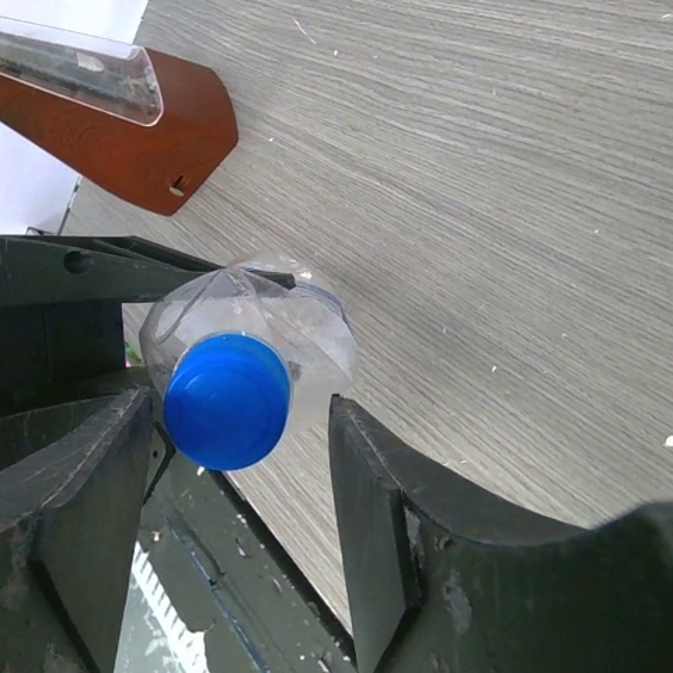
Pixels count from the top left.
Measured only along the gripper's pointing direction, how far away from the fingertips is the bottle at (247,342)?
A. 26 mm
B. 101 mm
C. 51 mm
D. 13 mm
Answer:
D. 13 mm
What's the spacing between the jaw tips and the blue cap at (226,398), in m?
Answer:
0.008 m
